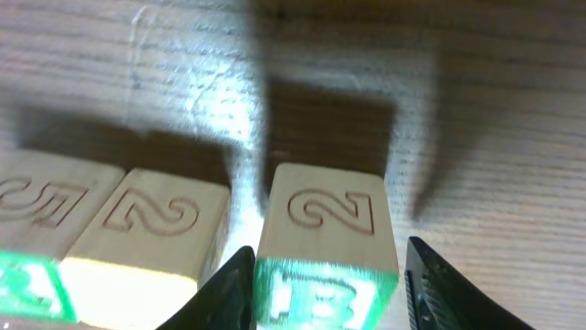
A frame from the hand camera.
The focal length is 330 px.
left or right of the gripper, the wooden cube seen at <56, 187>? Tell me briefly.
Left, as far as I can tell.
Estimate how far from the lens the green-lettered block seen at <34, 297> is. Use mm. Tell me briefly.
About 79 mm.
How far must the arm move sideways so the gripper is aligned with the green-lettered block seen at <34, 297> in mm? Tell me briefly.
Roughly 69 mm to the left.
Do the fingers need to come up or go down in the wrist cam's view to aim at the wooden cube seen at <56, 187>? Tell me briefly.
Up, as the camera sees it.
